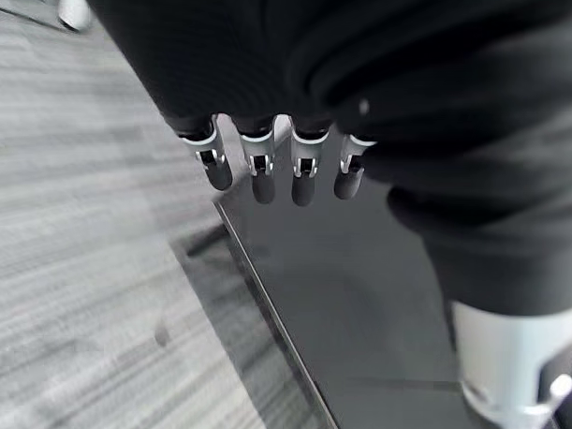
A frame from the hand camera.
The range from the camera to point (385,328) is 42.5 cm.
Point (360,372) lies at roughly 48.4 cm from the camera.
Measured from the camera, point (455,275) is 6.5 cm away.
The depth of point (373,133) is 6.5 cm.
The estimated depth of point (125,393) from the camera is 51.4 cm.
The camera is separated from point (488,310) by 6.4 cm.
